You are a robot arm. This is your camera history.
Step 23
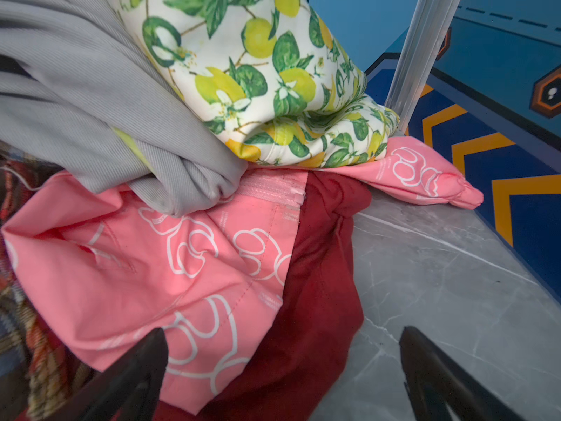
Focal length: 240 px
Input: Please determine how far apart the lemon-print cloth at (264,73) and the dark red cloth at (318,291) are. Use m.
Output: 0.130
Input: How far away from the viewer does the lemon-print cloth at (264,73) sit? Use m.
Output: 0.133
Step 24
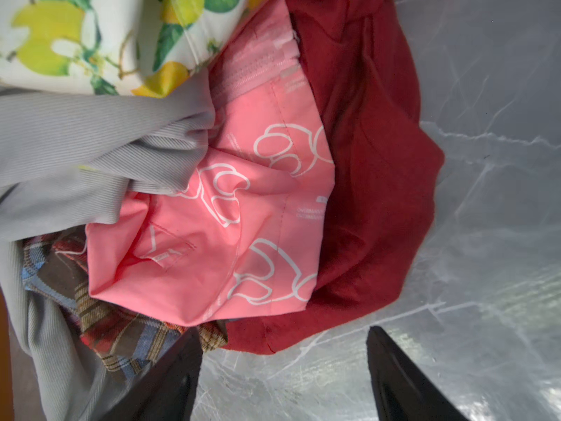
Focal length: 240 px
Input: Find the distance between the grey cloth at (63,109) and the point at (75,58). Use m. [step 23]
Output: 0.031
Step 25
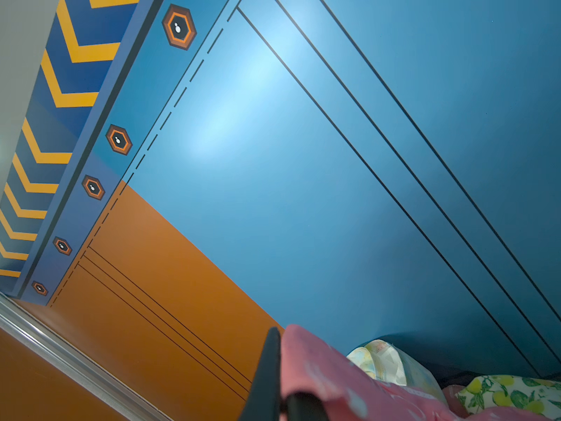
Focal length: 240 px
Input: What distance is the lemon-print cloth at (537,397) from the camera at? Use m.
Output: 0.313
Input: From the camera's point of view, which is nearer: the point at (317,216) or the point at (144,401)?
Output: point at (317,216)
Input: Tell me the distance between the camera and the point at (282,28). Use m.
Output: 0.289
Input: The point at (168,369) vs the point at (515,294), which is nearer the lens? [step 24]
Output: point at (168,369)
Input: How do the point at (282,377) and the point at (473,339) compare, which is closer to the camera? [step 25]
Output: point at (282,377)
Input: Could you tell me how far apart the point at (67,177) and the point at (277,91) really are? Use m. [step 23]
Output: 0.122
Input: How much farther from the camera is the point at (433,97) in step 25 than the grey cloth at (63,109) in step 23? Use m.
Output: 0.162
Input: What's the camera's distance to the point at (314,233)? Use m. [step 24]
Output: 0.115
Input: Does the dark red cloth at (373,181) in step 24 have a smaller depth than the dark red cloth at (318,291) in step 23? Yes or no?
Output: yes
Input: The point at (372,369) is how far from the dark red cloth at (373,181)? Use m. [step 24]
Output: 0.076
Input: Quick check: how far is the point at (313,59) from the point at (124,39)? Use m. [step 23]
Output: 0.107
